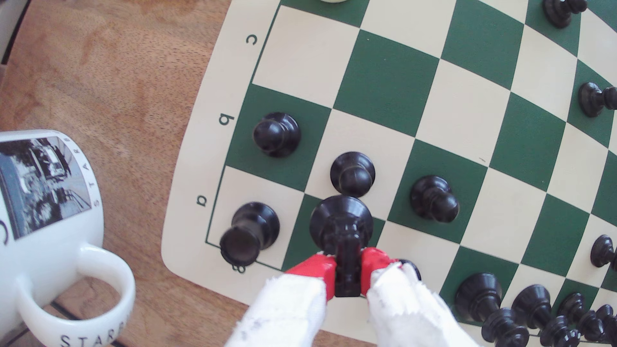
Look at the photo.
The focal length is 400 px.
Input: How much farther than the black rook at column 249, row 231 is the surface at column 111, row 181 from the camera?
Output: about 0.033 meters
Input: What's the depth of the surface at column 9, row 191 in this frame?
Output: about 0.098 meters
Input: Kindly provide the distance between the black rook at column 249, row 231 and the surface at column 336, row 319.
Output: about 0.068 meters
